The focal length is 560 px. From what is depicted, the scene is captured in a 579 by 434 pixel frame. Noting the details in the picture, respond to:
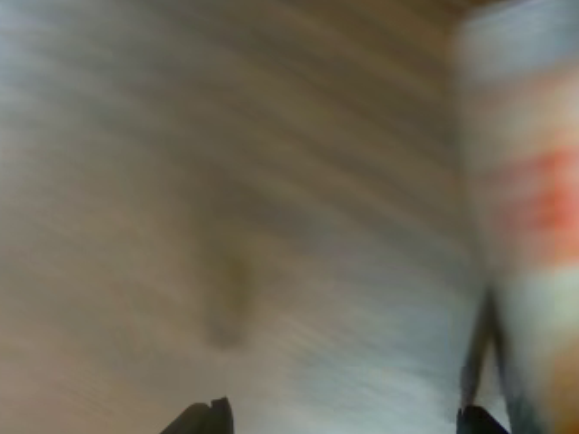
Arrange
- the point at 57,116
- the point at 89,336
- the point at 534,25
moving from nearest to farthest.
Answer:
the point at 534,25 → the point at 57,116 → the point at 89,336

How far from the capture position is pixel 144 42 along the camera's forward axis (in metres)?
0.076

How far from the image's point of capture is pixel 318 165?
7.9 centimetres

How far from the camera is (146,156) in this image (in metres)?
0.086

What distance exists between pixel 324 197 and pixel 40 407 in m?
0.091

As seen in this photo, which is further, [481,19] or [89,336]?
[89,336]

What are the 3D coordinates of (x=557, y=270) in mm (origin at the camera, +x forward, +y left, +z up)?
(73, -36, -7)

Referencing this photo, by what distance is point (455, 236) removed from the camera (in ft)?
0.257

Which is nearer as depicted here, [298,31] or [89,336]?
[298,31]

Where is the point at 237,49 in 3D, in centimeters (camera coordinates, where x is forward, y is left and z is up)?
(7.3, 0.6, 2.1)

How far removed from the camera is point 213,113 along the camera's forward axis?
7.9 cm

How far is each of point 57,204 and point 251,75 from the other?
4.3cm

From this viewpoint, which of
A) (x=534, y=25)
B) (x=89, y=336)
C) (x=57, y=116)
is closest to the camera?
(x=534, y=25)

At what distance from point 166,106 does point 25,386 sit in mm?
81

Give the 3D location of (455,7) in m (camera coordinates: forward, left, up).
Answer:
(0.063, -0.019, 0.024)

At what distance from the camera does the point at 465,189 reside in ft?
0.244

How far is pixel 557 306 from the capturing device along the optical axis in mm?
75

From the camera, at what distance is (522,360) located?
82 millimetres

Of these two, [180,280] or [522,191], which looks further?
[180,280]

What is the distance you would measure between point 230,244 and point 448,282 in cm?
3.4

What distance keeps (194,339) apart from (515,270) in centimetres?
5.9

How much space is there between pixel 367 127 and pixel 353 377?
0.156 feet

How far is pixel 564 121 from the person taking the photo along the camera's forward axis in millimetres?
64
